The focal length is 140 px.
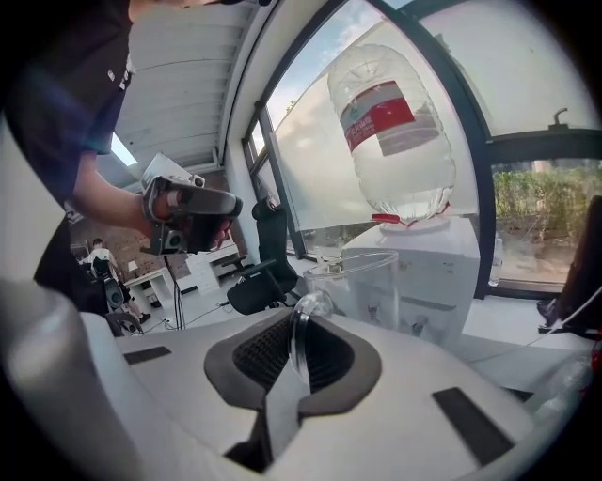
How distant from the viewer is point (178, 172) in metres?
0.166

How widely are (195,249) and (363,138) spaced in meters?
0.389

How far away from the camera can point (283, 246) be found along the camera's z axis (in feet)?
3.735

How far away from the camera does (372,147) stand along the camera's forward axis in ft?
0.833

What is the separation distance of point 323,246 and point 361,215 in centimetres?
60.6

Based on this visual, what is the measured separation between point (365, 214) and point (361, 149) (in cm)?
79.1

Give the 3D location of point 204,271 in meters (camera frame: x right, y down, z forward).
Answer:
(-1.840, 0.653, 2.412)

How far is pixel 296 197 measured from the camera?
1621 mm

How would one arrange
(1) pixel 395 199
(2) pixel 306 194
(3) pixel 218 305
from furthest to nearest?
(3) pixel 218 305
(2) pixel 306 194
(1) pixel 395 199

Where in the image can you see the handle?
[298, 329]

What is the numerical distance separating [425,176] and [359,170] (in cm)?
15.6

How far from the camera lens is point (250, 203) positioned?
2.448 meters

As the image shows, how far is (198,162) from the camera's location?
2.587 m

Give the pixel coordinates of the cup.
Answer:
[362,283]

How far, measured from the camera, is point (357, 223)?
107.2 cm

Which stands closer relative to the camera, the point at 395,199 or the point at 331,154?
the point at 395,199

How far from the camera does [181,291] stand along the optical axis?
2.555 meters

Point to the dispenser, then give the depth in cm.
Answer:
(429, 273), 19.3 cm

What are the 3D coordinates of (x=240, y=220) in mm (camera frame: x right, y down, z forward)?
(-1338, -400, 3038)

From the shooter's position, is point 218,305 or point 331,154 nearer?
point 331,154
